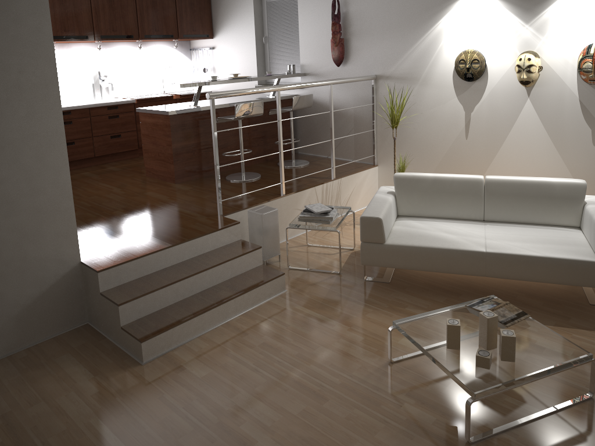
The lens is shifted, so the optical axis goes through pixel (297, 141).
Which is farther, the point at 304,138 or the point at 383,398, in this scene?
the point at 304,138

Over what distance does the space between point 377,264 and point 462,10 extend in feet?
8.79

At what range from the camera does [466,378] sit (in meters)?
2.41

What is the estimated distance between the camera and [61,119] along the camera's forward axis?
10.8ft

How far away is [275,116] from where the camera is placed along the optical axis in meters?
6.46

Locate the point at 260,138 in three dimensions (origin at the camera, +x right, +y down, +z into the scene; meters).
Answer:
(-0.46, -0.04, 6.29)

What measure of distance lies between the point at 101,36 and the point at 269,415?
5.31m

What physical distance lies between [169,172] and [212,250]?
177 cm

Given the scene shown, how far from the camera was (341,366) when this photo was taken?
2940 mm

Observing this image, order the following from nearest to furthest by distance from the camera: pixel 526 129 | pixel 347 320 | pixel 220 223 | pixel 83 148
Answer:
pixel 347 320 → pixel 220 223 → pixel 526 129 → pixel 83 148

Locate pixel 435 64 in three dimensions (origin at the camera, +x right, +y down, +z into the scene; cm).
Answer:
(142, -80, 524)

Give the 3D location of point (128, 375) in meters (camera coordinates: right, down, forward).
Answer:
(-0.98, 1.35, 2.95)

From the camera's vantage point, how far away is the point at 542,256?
3.43m

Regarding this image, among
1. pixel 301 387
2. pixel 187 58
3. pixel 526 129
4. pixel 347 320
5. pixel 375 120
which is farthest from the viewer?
pixel 187 58

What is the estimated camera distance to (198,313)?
10.9 ft

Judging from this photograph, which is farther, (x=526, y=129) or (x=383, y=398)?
(x=526, y=129)

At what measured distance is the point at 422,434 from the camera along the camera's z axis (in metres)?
2.40

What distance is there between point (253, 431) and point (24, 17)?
267 centimetres

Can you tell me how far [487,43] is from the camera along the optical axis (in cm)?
483

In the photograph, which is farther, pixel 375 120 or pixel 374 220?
pixel 375 120

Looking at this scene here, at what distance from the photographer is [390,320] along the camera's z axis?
342cm

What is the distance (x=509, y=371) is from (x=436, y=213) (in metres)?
1.84

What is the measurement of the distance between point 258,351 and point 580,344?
6.38 feet
